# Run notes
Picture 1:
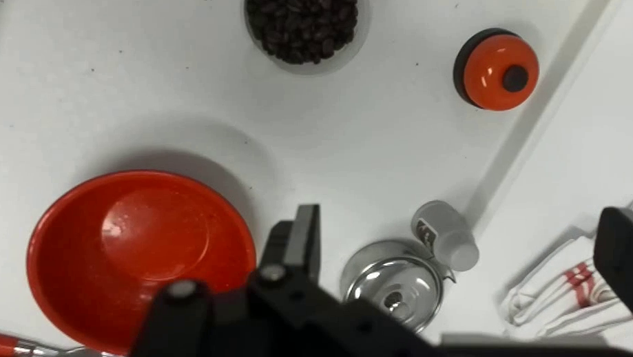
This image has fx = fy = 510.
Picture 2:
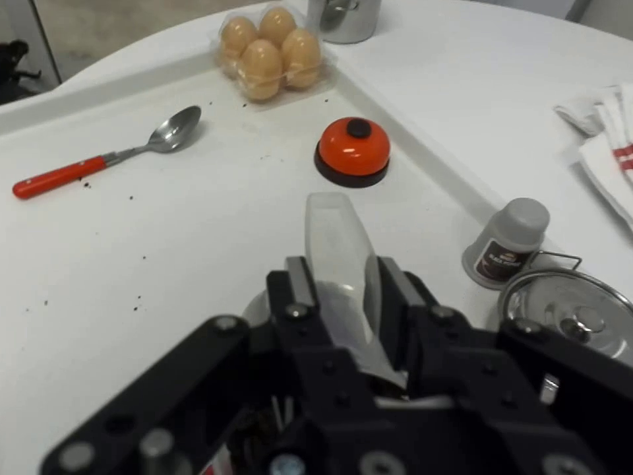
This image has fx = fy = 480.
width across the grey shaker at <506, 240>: 4.0cm
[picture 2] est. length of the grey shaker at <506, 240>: 7.7cm
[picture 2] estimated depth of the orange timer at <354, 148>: 43.1cm
